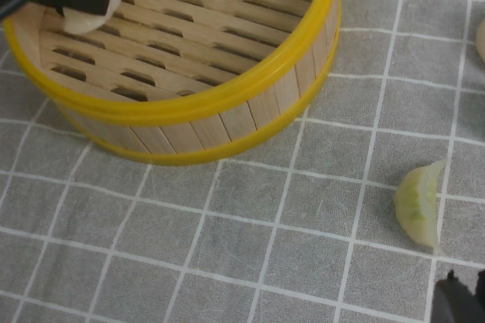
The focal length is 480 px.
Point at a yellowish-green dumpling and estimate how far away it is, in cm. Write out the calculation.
Position in the image: (420, 206)
Endpoints: (419, 244), (420, 167)
Span in pixels = sqrt((420 - 419)^2 + (244 - 167)^2) = 77 px
Actual span: about 4.7 cm
Depth = focal length * actual span / span in pixels = 480 * 4.7 / 77 = 29.3 cm
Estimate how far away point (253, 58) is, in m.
0.34
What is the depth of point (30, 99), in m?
0.37
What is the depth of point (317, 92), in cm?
33.8
